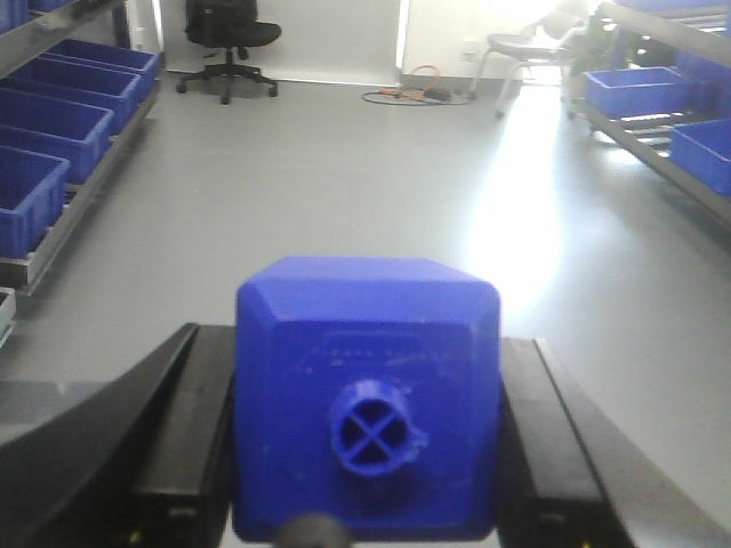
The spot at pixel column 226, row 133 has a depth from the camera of 299 cm.
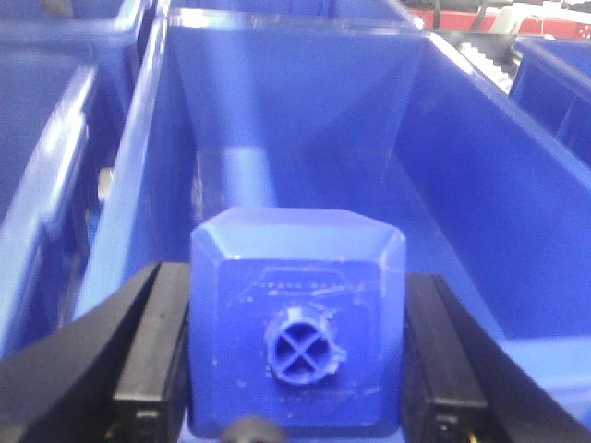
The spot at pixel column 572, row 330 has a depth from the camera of 35 cm.
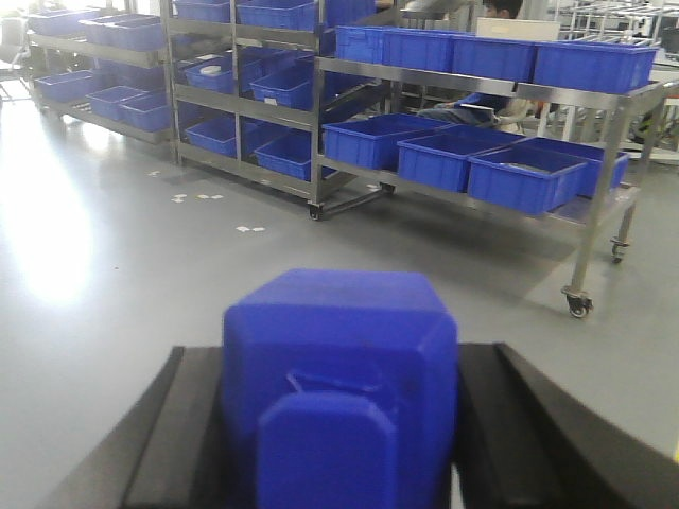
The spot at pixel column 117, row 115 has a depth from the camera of 377 cm.
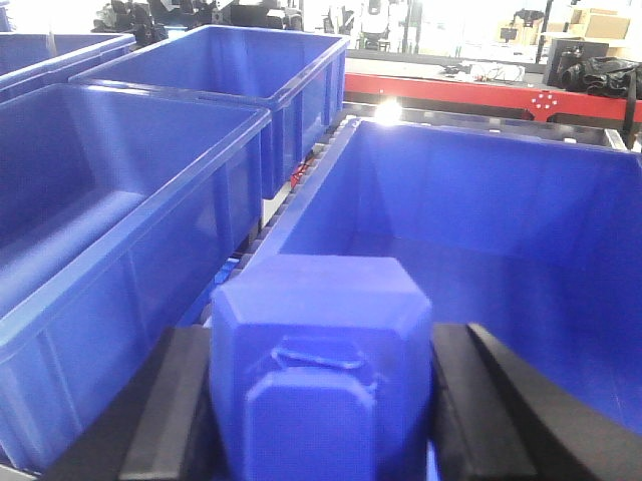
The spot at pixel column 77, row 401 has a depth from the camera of 40 cm.
